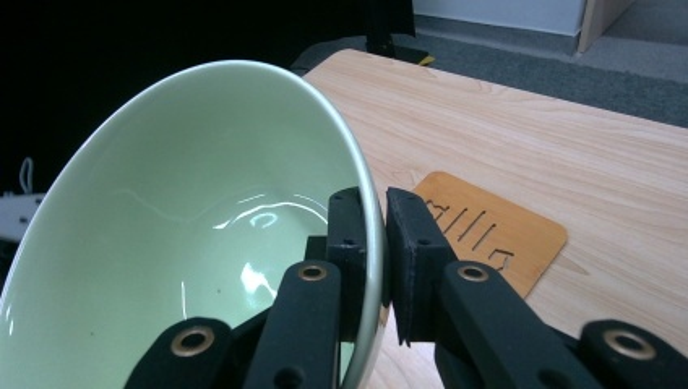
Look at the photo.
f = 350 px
What depth does the camera see the slotted mat at 490,232 at?
around 311 millimetres

Roughly how far is the bowl at 187,235 from the point at 623,247 in the actual scene?
around 313 millimetres

Depth-wise, the point at 623,247 or the bowl at 187,235: which comes first?
the bowl at 187,235

Can you estimate how far the point at 424,59 is from the slotted mat at 490,232?
around 1483 millimetres

Find the depth of the point at 424,59.
around 1618 millimetres

I want to know how far the point at 395,371 is from the point at 57,201.
around 237 millimetres

depth check: the point at 610,75 beyond the point at 395,371? (Y/N)
Y

